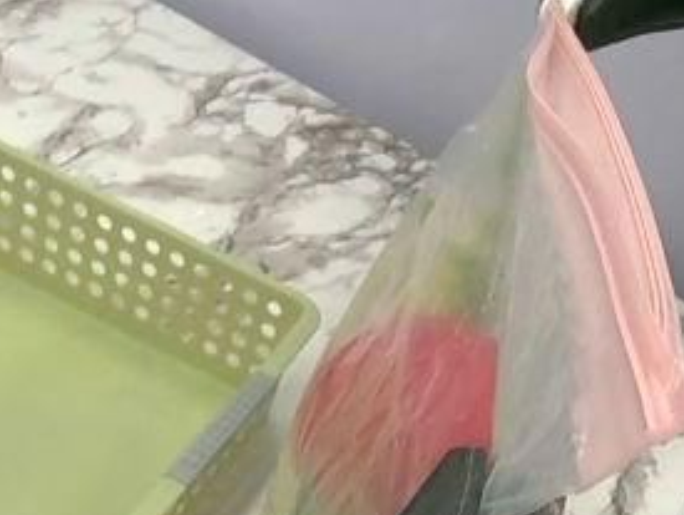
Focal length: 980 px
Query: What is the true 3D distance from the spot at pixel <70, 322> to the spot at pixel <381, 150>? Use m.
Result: about 0.331m
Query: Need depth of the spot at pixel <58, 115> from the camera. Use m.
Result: about 0.756m
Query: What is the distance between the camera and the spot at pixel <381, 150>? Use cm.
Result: about 83.3cm
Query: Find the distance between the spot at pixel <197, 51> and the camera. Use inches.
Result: about 34.6in
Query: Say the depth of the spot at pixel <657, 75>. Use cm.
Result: about 74.6cm
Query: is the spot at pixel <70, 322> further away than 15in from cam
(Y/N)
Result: Y
